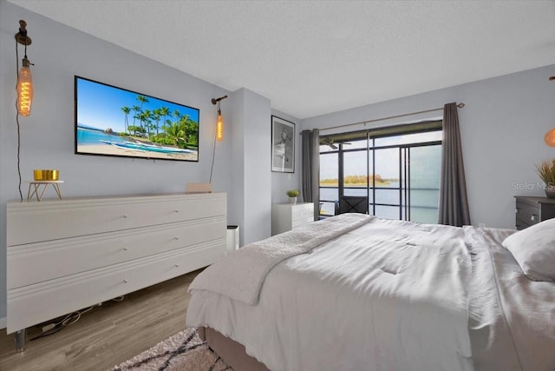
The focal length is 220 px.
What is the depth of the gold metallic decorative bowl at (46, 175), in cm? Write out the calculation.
Edges: (33, 175), (59, 175)
Real span ≈ 19.7 cm
Span in the image = 59 − 33 = 26 px
Distance from the camera = focal length × real span / span in the image = 220 × 19.7 / 26 = 166.7 cm
